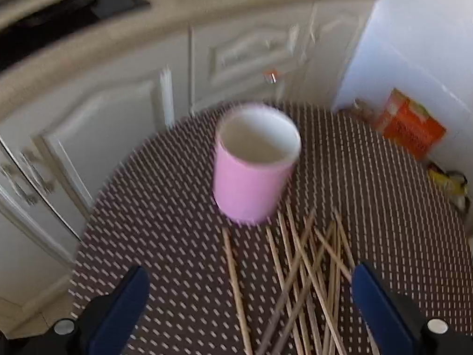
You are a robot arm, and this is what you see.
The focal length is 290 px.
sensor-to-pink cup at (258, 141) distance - 0.346 m
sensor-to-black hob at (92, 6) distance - 0.452 m
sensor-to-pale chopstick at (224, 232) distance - 0.346 m
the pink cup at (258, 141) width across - 0.086 m
